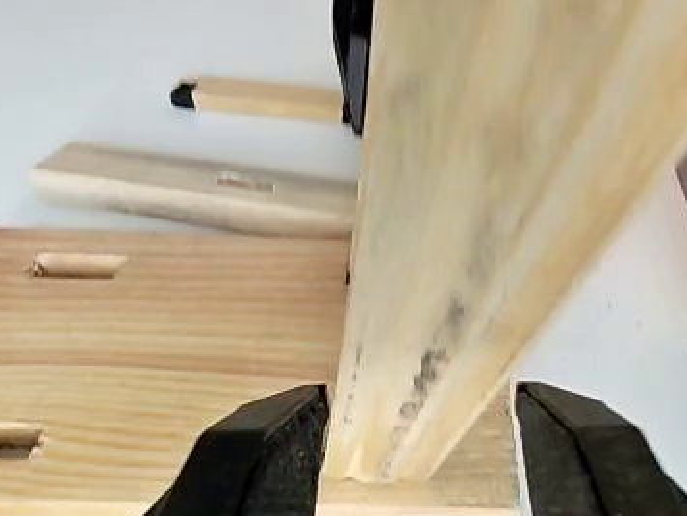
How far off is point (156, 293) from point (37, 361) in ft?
0.18

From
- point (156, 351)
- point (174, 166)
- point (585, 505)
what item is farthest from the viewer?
point (174, 166)

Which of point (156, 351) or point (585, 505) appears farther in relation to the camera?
point (156, 351)

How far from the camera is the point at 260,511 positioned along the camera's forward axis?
0.212ft

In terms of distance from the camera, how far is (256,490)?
65mm

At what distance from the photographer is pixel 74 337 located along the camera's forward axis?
9.85 inches

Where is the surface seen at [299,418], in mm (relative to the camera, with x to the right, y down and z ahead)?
(-6, 23, 81)

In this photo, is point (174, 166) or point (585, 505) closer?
point (585, 505)

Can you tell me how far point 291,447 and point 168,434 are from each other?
0.506 feet

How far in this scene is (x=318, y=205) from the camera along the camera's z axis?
1.043 ft

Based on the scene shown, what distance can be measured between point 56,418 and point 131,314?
2.13 inches

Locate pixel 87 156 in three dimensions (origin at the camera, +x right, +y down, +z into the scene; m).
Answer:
(-0.142, -0.054, 0.358)

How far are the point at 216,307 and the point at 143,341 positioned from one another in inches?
1.30

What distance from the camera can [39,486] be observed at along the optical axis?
0.20m

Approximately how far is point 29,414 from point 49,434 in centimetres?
1.3

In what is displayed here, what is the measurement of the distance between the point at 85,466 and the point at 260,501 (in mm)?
167

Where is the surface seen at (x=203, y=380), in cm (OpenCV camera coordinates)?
(-5.5, 4.8, 23.1)

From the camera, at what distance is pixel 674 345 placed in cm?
26.4

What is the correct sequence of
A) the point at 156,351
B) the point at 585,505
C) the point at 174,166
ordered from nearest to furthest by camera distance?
the point at 585,505, the point at 156,351, the point at 174,166

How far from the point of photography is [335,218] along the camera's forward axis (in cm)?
31.1

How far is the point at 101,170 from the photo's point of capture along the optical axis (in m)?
0.34

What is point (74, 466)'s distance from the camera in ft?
0.67
